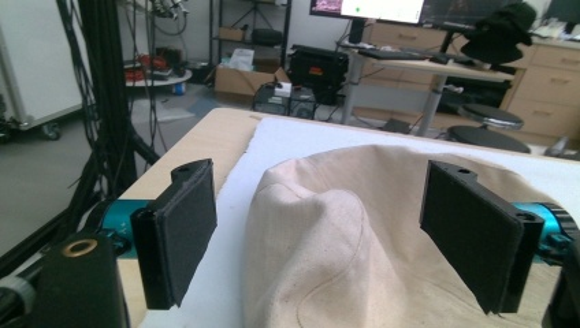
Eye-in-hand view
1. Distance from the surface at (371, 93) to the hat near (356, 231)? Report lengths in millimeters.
~1792mm.
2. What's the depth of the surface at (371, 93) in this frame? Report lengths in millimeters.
~1804mm.
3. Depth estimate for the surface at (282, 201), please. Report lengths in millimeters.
~167mm.
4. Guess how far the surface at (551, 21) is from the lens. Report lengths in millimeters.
~2343mm.
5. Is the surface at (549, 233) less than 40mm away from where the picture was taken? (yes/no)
No.
